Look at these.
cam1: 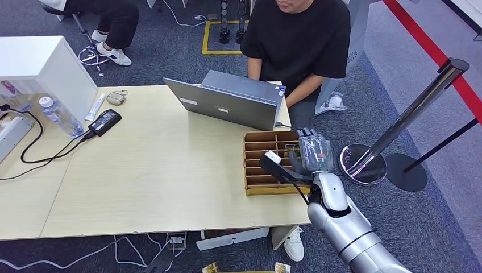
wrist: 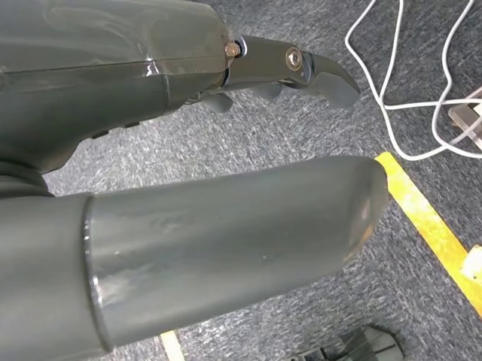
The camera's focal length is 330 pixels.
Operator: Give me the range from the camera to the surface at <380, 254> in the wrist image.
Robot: 57.4 cm
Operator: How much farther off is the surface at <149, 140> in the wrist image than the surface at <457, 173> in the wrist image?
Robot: 40.9 cm
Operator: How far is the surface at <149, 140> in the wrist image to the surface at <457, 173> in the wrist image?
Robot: 75.3 cm
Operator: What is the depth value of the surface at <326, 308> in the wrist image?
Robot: 61.3 cm
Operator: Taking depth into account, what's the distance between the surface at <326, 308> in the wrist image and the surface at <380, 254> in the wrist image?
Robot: 15.0 cm
